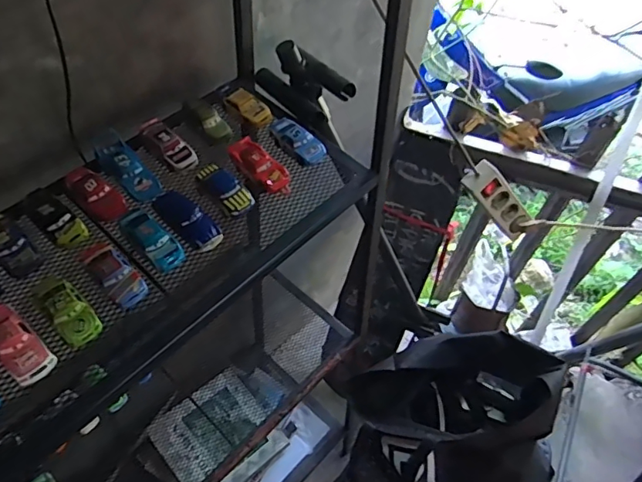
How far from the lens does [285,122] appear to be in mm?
636

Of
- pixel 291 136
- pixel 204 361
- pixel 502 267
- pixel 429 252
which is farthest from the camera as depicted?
pixel 502 267

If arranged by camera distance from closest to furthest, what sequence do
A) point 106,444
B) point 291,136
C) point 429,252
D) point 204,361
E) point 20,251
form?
point 20,251 → point 291,136 → point 106,444 → point 204,361 → point 429,252

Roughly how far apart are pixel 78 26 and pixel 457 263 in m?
1.327

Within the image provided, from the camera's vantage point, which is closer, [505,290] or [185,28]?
[185,28]

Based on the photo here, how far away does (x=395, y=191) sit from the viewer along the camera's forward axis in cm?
133.9

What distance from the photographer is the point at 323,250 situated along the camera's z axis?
1.429 m

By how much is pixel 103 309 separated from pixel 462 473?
0.665 metres

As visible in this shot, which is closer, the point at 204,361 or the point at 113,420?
the point at 113,420

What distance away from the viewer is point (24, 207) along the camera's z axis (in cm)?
53.7

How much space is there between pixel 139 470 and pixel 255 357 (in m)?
0.412

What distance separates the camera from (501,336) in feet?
3.294

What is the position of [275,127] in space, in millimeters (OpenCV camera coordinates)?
(-55, -138, 636)

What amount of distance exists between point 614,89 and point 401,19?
2.036m

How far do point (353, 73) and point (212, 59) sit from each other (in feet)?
0.954

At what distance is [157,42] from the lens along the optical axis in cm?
62.8

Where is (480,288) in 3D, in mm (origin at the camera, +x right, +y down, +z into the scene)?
(480, 145, 1549)

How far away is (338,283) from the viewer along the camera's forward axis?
1.454 meters

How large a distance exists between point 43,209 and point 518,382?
0.877m

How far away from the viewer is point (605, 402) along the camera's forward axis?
5.326 ft

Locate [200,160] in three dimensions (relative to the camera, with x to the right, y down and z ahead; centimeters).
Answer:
(-14.8, -9.8, 63.3)

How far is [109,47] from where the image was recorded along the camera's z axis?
0.576m

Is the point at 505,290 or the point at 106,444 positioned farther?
the point at 505,290
